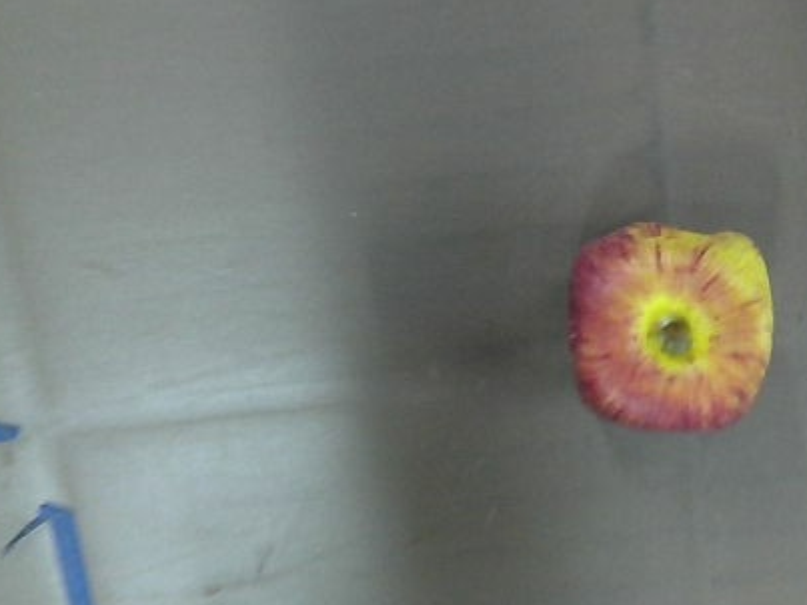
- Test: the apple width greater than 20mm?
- yes
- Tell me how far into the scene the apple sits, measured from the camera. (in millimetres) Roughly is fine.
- 273mm
